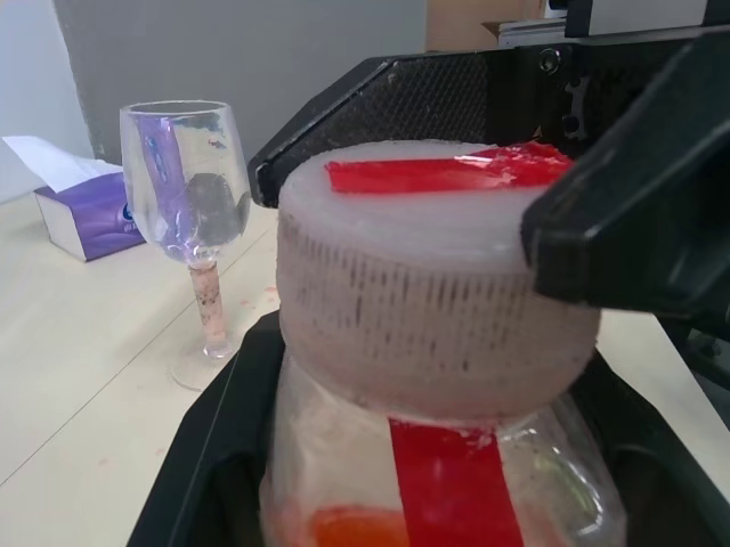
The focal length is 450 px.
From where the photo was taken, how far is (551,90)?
0.097 m

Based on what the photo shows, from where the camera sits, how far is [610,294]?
0.163 feet

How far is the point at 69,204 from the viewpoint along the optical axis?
42.7 cm

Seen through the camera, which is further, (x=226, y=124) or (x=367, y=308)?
(x=226, y=124)

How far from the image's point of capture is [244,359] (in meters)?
0.072

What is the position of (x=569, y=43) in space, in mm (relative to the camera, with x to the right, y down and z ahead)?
(43, -50, 94)

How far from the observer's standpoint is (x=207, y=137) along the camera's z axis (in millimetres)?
240

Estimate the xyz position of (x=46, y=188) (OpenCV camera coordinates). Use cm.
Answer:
(-32.7, -9.3, 45.7)

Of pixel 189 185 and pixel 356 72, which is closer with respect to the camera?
pixel 356 72

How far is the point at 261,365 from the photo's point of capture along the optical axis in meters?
0.071

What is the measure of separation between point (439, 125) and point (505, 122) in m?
0.020

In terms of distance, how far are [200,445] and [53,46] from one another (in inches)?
31.87

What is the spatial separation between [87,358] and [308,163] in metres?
0.329

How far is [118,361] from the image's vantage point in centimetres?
32.1

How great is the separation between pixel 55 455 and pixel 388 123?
27.6 centimetres

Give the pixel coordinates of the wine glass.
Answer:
(181, 181)

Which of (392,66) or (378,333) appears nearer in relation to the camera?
(378,333)

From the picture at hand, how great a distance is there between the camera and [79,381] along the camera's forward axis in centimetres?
30.2
